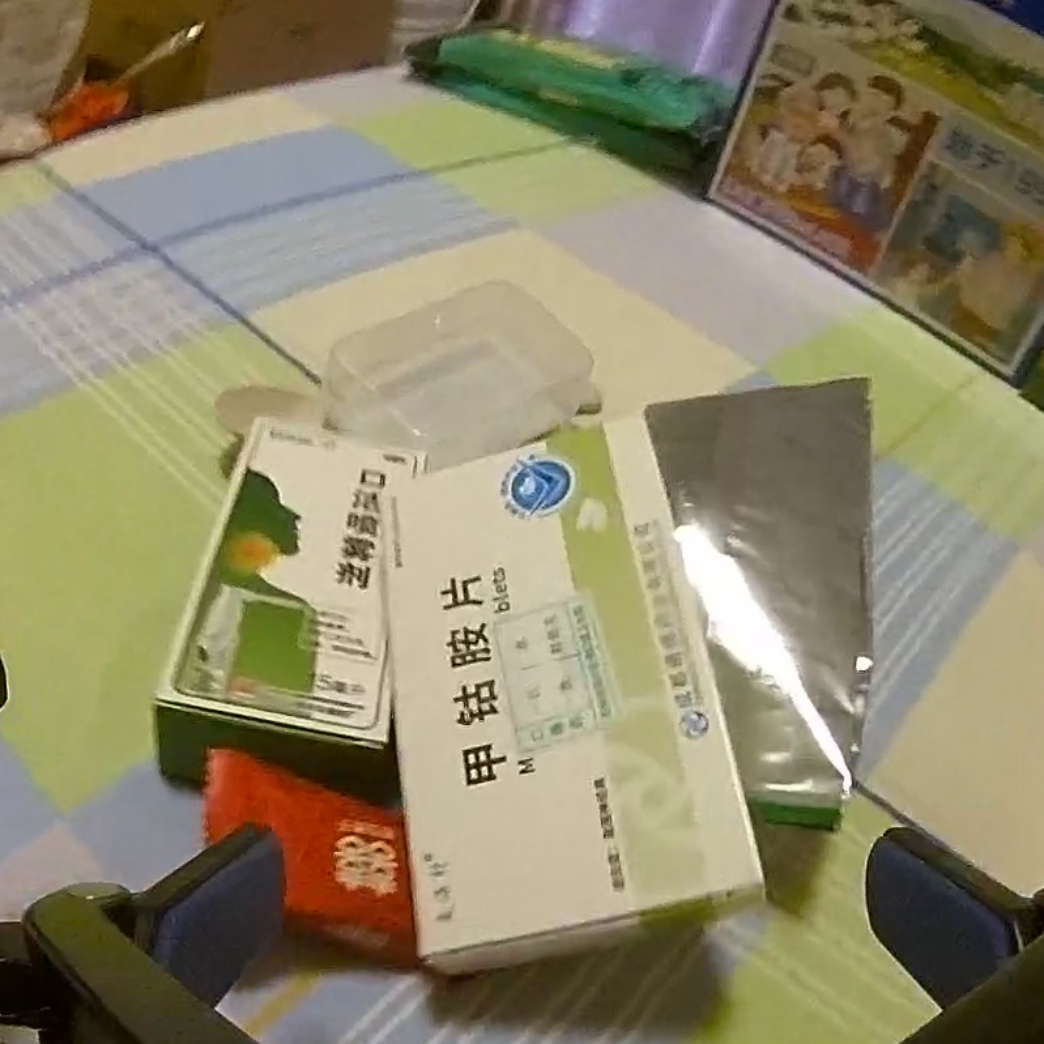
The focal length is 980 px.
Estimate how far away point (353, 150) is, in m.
0.498
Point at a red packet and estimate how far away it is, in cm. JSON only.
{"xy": [349, 864], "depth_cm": 20.5}
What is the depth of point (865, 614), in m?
0.270
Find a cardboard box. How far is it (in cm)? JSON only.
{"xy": [574, 799], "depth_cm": 19.6}
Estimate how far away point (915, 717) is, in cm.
31.5
